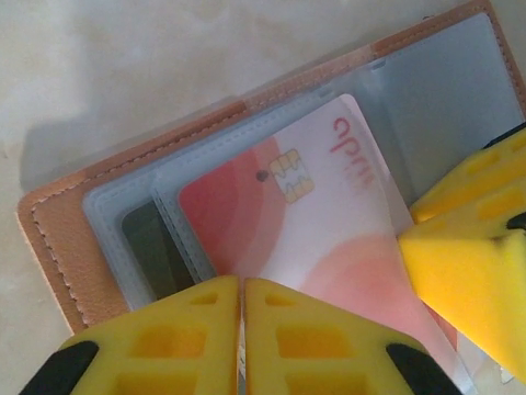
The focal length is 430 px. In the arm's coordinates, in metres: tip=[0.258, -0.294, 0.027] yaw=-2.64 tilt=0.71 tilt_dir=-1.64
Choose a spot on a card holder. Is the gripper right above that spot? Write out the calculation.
Card holder: pixel (390, 88)
Where the gripper would land: (217, 287)
Error right in the picture ~ 0.050 m
Error up in the picture ~ 0.054 m
Picture right, in the arm's axes = (cos(yaw), sin(yaw)) = (cos(-2.64), sin(-2.64)) = (-0.877, -0.481)
Picture up, in the arm's axes = (-sin(yaw), cos(yaw)) = (0.481, -0.877)
Move = error right * picture right + error up * picture up = 0.050 * (-0.877, -0.481) + 0.054 * (0.481, -0.877) = (-0.018, -0.071) m
Goal = tip + move = (0.258, -0.294) + (-0.018, -0.071) = (0.240, -0.365) m
Length of the move = sqrt((-0.018)**2 + (-0.071)**2) = 0.073 m
Lined up (within 0.02 m)? 0.073 >= 0.02, so no
